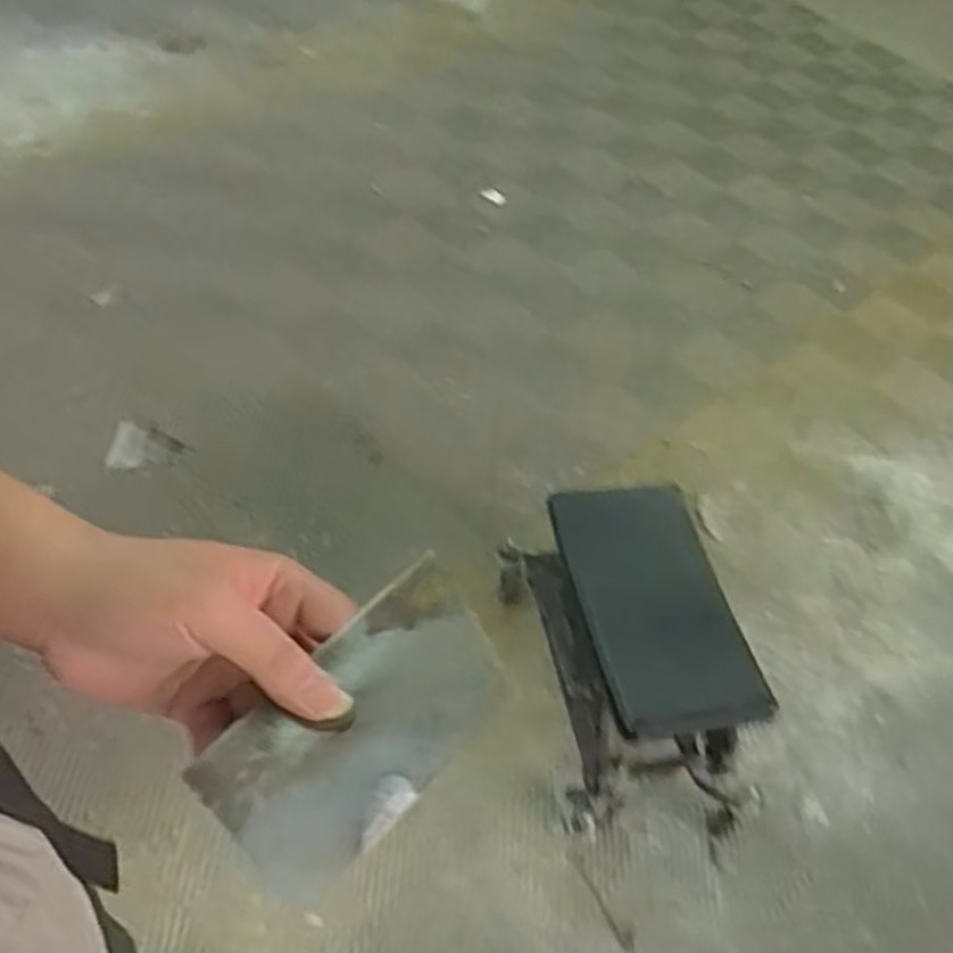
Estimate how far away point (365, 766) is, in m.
0.341
